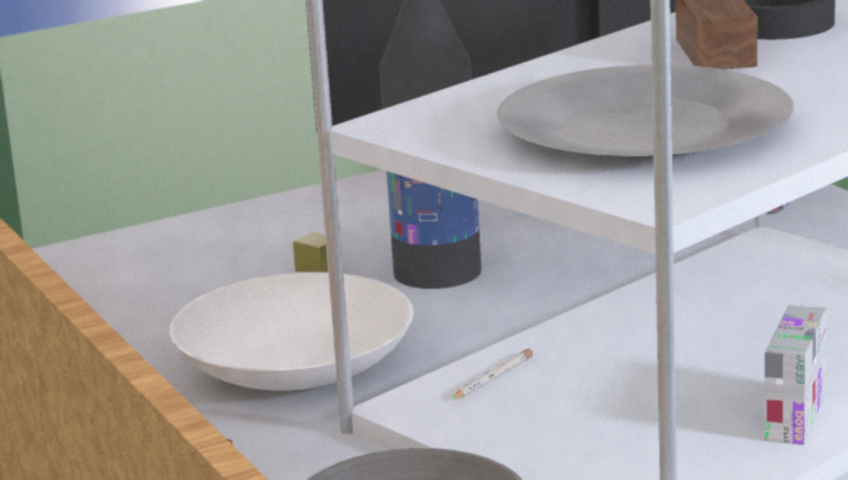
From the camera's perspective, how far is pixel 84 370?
4.600 ft

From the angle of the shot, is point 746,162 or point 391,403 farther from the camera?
point 391,403

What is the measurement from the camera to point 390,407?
4.971 ft

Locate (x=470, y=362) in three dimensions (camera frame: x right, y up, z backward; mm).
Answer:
(35, -93, -1580)

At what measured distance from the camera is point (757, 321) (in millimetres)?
1620

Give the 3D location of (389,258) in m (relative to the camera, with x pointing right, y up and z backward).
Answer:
(-0.030, -0.016, -1.832)

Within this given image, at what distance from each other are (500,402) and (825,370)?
233 millimetres

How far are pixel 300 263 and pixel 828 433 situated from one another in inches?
21.49

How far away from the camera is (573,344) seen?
62.98 inches

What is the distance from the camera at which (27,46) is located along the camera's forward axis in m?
5.780

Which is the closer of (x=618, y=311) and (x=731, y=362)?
(x=731, y=362)

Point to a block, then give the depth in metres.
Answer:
[717, 33], 1.502 metres

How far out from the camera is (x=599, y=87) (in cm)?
145.7

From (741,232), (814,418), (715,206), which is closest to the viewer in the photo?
(715,206)

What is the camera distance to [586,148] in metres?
1.329

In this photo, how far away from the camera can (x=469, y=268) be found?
1768 millimetres

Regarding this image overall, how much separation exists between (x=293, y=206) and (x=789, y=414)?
2.235 ft

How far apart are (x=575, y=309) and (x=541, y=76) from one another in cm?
22.6
